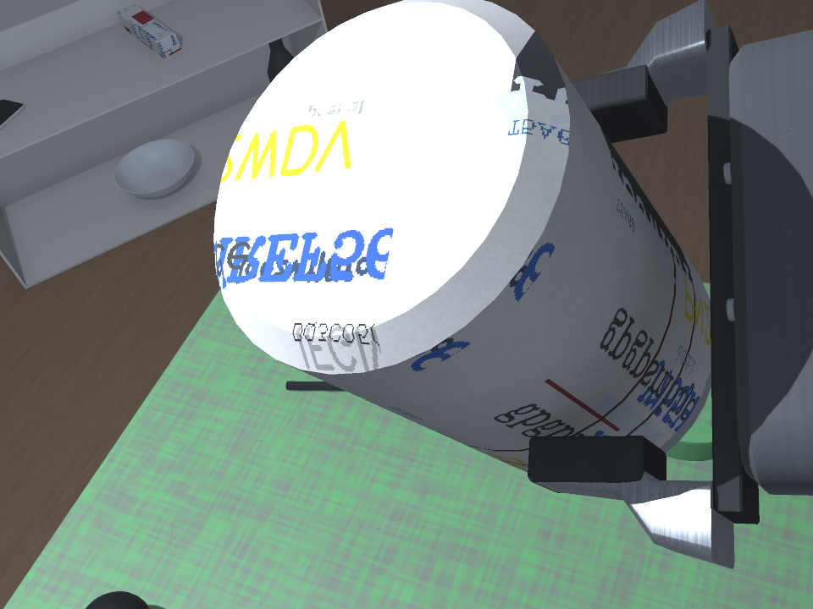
[request] Work out how far the jar @ 458,238 is from the camera's viewpoint.
[reply] approx. 16.1 cm
[request] How far does point 180,573 lie from the point of view of this shot?
[reply] approx. 60.0 cm
[request] How far into the scene is point 458,91, counting from the camera?
[reply] approx. 17.3 cm
[request] How far is the jar @ 458,238 located from point 715,441?
[reply] approx. 7.6 cm
[request] What's the depth of point 715,441 in this frame?
[reply] approx. 18.8 cm
[request] If you stretched a string from point 575,70 straight to point 653,191, how long would it be?
[reply] approx. 46.3 cm
[request] camera distance: point 708,439 less than point 187,112? Answer yes or no.
[reply] yes
